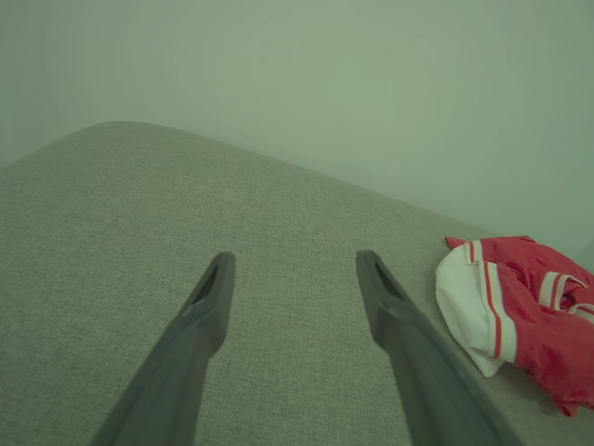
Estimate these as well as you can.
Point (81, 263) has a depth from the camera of 22.1 cm.
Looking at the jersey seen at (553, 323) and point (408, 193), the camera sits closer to the jersey seen at (553, 323).
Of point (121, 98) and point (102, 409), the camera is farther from point (121, 98).
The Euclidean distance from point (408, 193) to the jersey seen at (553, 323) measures 45.6 cm.
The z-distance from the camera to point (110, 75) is 54.7 cm.
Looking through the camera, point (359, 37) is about 49.3 cm away.
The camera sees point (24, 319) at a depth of 18.3 cm.
